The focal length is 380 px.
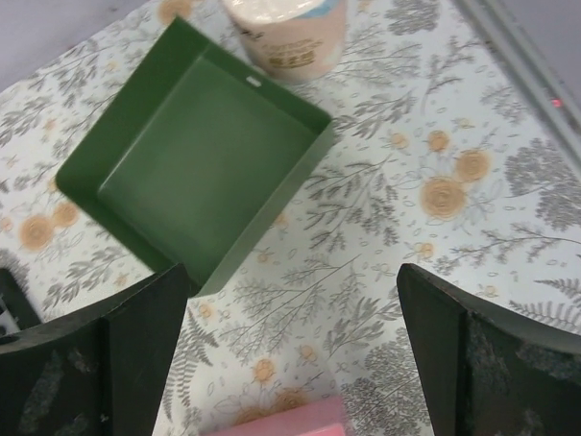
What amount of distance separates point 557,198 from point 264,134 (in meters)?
0.283

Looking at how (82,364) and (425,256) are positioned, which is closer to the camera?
(82,364)

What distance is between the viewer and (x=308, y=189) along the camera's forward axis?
1.226ft

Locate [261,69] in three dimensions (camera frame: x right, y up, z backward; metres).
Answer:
(-0.029, 0.149, -0.380)

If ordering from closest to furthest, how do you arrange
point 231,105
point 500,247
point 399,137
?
point 500,247 → point 399,137 → point 231,105

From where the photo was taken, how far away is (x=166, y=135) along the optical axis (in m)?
0.407

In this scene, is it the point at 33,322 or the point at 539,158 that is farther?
the point at 33,322

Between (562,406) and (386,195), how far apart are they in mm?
312

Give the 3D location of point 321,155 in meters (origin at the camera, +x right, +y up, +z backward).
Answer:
(0.030, 0.060, -0.361)

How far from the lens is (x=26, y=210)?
0.421 metres

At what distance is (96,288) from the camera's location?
0.392 meters

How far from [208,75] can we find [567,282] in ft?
1.321

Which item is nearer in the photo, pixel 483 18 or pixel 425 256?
pixel 425 256

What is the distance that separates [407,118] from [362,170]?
6.8cm

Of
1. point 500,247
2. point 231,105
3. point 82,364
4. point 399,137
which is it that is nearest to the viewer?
point 82,364

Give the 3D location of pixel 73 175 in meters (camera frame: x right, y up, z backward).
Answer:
(-0.212, 0.042, -0.367)

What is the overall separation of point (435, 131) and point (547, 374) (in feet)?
1.104

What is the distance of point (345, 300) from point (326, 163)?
0.134 m

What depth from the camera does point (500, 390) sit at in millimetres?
75

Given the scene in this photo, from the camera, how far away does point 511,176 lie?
0.345 metres

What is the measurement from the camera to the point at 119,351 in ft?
0.304

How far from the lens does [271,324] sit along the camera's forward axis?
359mm

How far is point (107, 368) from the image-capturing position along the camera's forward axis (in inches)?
3.43
